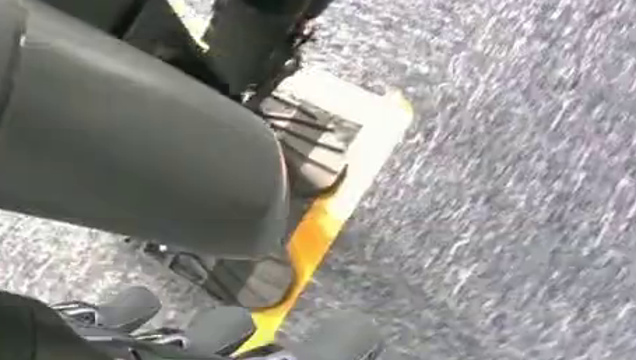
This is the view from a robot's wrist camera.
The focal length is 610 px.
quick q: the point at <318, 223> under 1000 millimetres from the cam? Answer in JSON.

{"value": true}

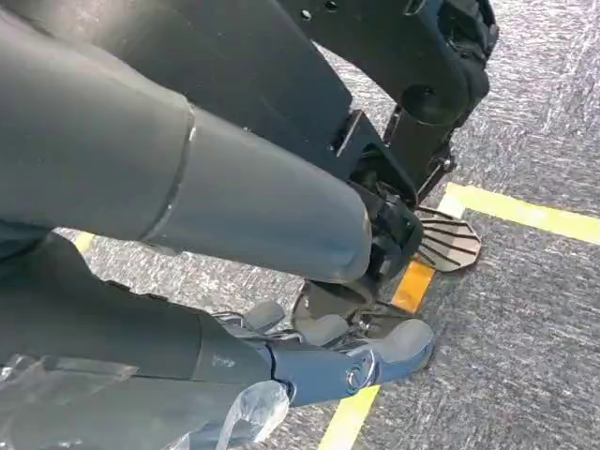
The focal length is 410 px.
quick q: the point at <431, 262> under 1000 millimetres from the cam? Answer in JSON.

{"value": true}

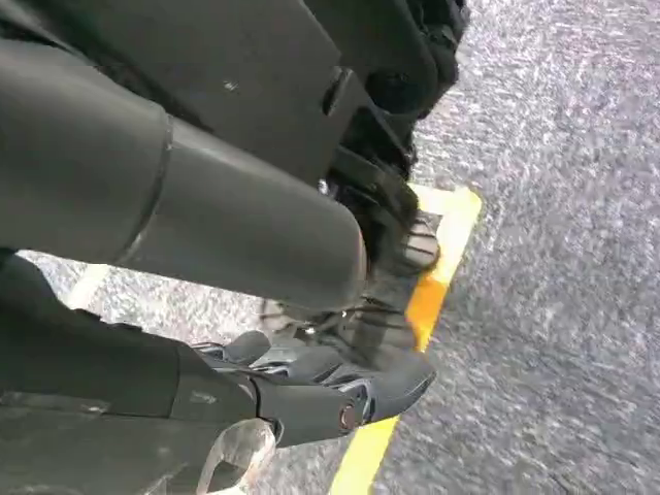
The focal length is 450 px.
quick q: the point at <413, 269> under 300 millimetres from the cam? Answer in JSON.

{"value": false}

